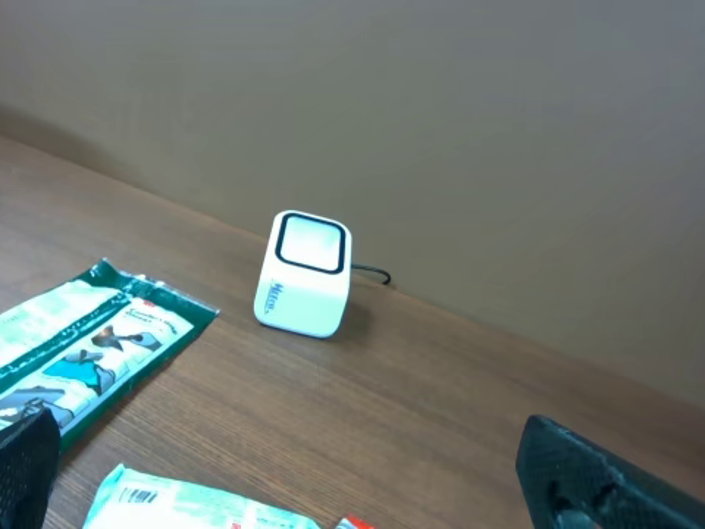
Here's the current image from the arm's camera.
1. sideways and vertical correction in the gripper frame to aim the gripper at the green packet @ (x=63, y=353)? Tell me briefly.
Shift 16.8 cm to the left and 13.5 cm down.
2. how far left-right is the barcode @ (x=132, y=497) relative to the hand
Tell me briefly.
Estimate: 8.5 cm to the left.
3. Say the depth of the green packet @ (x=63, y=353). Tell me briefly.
That's 35.1 cm.
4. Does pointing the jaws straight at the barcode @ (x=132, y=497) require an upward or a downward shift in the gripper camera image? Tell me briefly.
Direction: down.
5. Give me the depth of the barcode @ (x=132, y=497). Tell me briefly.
The barcode @ (x=132, y=497) sits about 25.6 cm away.
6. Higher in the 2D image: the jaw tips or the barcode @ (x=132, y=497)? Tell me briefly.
In the 2D image, the jaw tips appear higher than the barcode @ (x=132, y=497).
